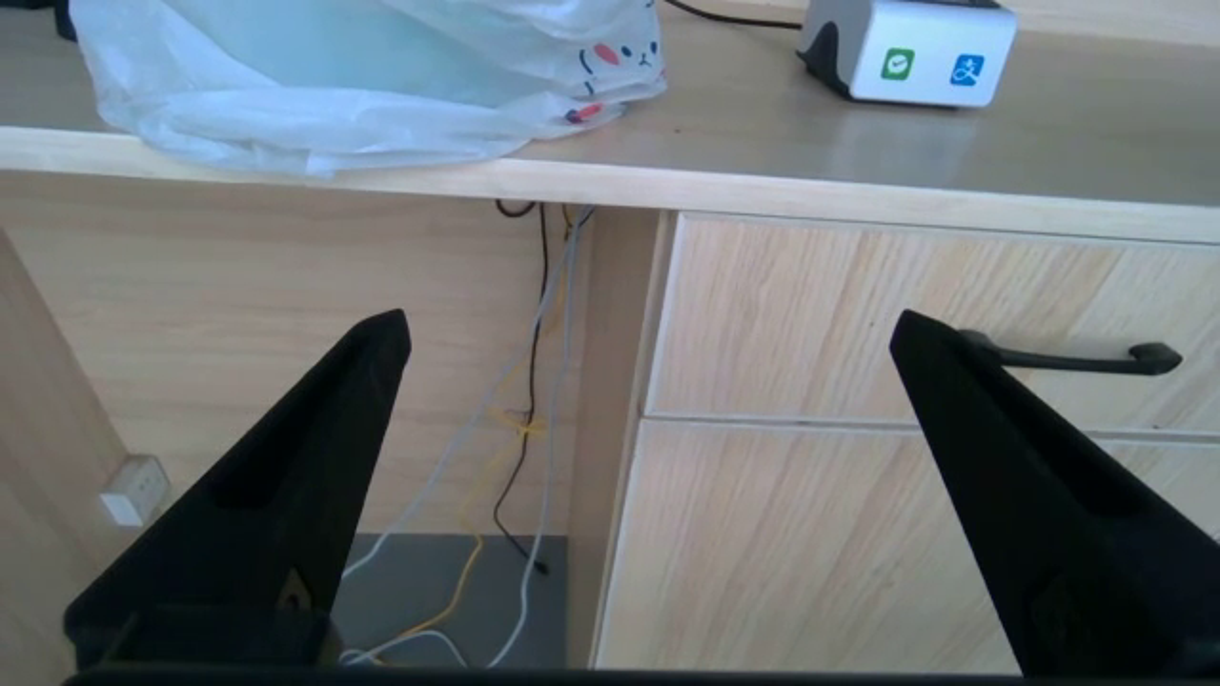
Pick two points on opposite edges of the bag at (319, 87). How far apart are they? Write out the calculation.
Real size ≈ 25.9 cm
Edge pixels: (96, 87), (664, 87)
Size in the image = 664 - 96 = 568 px
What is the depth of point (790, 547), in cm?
46.8
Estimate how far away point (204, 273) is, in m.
0.818
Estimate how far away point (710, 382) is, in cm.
35.6
